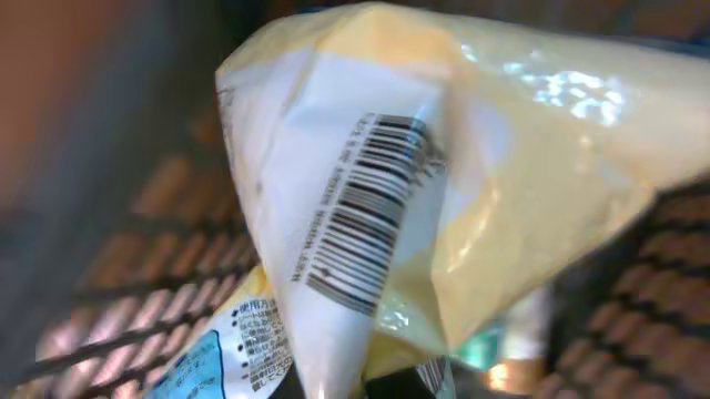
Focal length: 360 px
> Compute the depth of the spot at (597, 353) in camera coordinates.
Its depth is about 25.4 cm.
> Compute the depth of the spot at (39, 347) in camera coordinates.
Its depth is about 13.5 cm.
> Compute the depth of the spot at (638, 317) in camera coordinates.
Its depth is about 24.4 cm.
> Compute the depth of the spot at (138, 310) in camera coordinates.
Its depth is about 17.4 cm.
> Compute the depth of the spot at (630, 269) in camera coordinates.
Its depth is about 27.4 cm.
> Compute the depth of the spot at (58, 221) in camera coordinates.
Its depth is about 11.1 cm.
